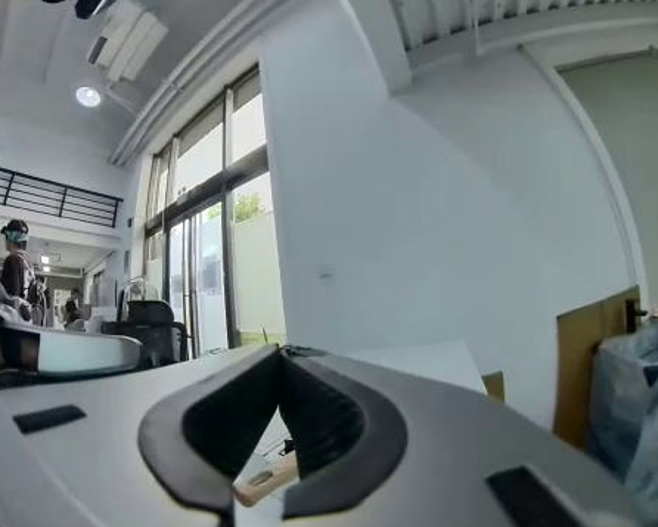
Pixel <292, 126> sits 5.7 feet from the camera.
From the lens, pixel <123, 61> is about 6.1 feet away.
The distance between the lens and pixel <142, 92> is 8.9 feet.
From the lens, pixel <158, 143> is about 11.5 feet away.
